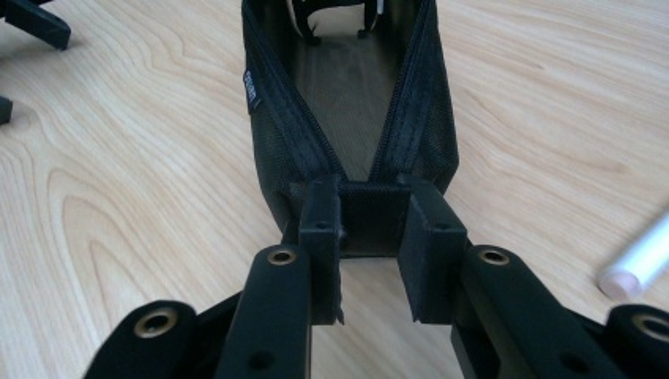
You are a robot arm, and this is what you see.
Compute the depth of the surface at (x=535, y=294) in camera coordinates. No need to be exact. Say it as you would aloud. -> six centimetres
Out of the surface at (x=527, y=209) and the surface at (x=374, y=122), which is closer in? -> the surface at (x=527, y=209)
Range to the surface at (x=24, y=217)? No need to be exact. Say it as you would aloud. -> eighteen centimetres
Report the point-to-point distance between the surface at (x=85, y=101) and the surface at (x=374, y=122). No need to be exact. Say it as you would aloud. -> twenty-one centimetres
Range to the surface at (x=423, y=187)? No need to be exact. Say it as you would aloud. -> nine centimetres
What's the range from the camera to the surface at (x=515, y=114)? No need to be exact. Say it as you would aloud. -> twenty-one centimetres
